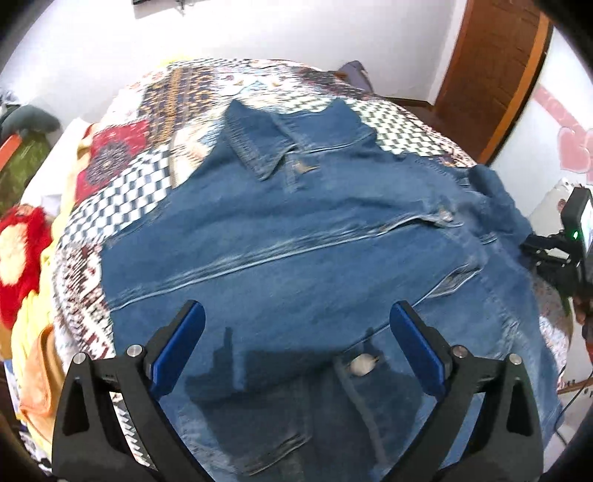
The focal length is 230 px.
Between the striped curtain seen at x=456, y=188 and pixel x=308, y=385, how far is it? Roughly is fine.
I can't answer that: there isn't a striped curtain in the photo.
